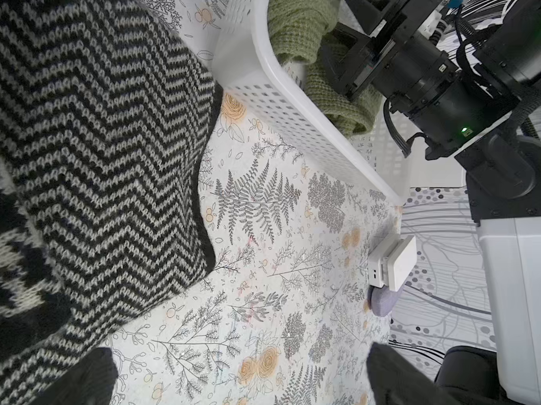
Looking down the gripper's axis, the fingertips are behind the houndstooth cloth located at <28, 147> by 7.7 cm.
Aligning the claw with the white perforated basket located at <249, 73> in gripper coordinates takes 1.1 cm to the right and 8.1 cm up.
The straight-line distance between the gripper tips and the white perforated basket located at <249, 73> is 18.7 cm.
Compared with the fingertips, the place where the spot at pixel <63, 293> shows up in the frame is higher.
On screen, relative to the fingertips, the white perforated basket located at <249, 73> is higher.
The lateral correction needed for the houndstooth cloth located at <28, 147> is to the left.
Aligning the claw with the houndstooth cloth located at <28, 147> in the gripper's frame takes 11.0 cm to the left and 5.1 cm up.
